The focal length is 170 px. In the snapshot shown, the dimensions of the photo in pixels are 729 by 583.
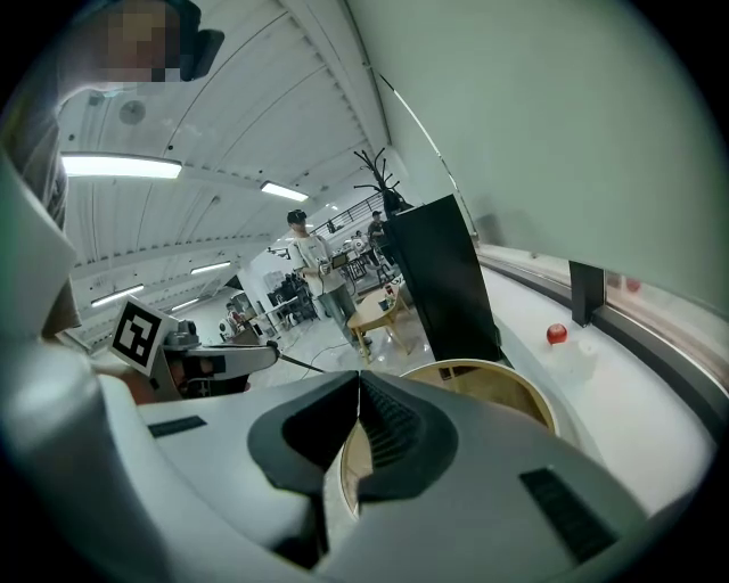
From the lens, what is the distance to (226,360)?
6.37 inches

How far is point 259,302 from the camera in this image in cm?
457.6

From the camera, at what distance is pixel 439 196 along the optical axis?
5.118 ft

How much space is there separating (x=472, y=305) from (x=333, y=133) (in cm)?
291.0

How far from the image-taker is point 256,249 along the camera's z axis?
443.8 cm

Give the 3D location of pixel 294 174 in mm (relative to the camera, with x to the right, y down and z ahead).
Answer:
(-1263, -2063, 2631)

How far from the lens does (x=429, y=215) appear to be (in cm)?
77.4

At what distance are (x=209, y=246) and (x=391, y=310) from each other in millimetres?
4047

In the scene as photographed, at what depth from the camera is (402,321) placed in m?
2.141

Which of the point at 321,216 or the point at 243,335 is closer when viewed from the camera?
the point at 243,335

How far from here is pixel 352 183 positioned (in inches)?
146.58

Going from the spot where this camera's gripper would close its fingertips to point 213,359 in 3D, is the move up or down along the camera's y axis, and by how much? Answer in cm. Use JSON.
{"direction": "down", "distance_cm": 2.8}

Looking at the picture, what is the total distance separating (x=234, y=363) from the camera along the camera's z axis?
6.56 inches

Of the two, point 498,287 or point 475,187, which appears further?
point 498,287

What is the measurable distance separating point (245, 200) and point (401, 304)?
3.225 m

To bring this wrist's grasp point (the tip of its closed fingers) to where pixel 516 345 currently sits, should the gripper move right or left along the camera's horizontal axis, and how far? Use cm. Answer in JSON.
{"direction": "right", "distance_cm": 68.9}

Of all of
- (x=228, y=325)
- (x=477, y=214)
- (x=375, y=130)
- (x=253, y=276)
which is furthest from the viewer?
(x=253, y=276)

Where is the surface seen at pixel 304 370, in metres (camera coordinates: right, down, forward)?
(-0.782, 1.050, 2.053)

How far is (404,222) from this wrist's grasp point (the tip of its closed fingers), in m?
0.824

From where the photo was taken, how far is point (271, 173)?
228.7cm

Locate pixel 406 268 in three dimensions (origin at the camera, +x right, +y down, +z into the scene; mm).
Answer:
(212, -112, 873)

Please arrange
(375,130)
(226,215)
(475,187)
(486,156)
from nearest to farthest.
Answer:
(486,156)
(475,187)
(375,130)
(226,215)

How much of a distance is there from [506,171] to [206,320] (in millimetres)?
6513

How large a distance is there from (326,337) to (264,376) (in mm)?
1199

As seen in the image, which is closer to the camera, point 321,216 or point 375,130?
point 375,130

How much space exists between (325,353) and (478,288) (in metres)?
2.065

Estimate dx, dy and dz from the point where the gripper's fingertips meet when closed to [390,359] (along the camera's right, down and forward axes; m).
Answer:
(0.243, 0.600, 1.440)
